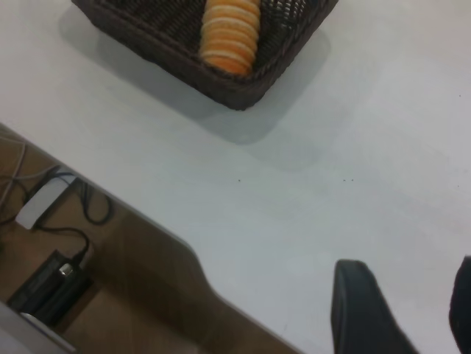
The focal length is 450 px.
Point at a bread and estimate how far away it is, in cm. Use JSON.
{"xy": [229, 33], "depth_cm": 47.5}
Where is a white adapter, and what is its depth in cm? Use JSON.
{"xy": [40, 202], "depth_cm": 128.1}
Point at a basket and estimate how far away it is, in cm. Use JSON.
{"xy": [242, 95], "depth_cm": 42.1}
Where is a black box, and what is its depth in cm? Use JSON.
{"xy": [51, 280], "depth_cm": 114.3}
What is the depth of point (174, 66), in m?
0.466
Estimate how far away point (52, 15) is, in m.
0.556
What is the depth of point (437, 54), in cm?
54.5
